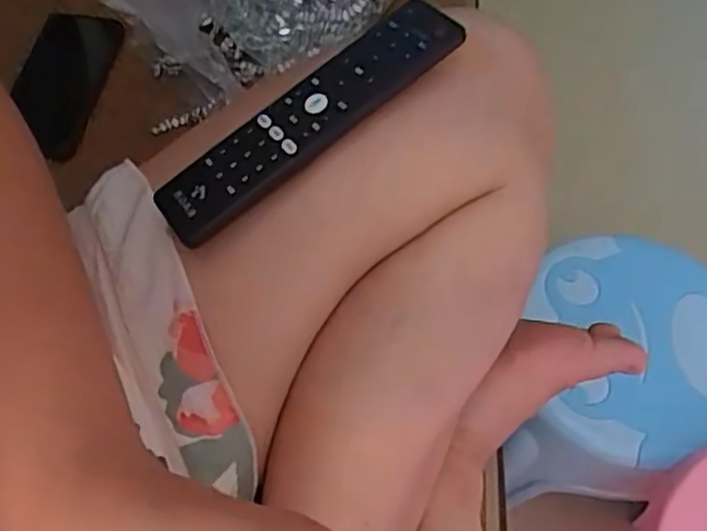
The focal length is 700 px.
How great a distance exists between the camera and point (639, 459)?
70.4 centimetres

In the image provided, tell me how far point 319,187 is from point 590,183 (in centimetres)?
84.4

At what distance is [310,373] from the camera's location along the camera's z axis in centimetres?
36.9

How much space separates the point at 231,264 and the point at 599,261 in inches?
21.63

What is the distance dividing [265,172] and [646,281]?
1.861 ft

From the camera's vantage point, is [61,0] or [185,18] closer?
[185,18]

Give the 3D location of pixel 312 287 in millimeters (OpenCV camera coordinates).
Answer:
(-22, 12, 354)

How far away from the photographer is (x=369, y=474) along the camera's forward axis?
38.0 centimetres

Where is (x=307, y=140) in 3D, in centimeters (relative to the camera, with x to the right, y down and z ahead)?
(-2.4, -5.9, 33.4)

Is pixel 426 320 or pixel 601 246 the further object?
pixel 601 246

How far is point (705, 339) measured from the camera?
755 mm

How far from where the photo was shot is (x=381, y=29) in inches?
14.07

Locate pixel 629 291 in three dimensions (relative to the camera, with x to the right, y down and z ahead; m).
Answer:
(0.286, 0.029, 0.778)

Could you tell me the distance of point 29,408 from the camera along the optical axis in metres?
0.189

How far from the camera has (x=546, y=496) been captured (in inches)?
33.20

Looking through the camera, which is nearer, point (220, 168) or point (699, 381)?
point (220, 168)

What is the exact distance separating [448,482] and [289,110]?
0.817 feet

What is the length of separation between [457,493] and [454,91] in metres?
0.241

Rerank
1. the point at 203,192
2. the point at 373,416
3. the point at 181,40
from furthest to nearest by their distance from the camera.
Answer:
the point at 181,40 > the point at 373,416 > the point at 203,192

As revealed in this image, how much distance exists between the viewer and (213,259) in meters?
0.348

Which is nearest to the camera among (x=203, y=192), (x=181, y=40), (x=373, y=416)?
(x=203, y=192)

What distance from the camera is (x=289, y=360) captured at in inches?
14.51

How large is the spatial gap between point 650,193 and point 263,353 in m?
0.851
